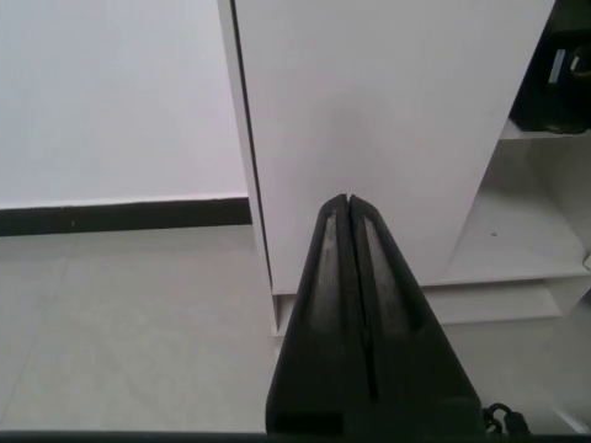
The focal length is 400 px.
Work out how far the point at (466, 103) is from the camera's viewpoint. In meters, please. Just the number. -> 0.291
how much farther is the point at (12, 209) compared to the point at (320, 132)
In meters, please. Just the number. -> 0.324
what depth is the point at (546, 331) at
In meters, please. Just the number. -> 0.549
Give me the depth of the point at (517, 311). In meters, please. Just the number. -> 0.559
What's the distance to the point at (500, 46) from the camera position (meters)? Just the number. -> 0.260
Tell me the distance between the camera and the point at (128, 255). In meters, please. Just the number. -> 0.634
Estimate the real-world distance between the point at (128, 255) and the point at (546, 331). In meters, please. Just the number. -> 0.628
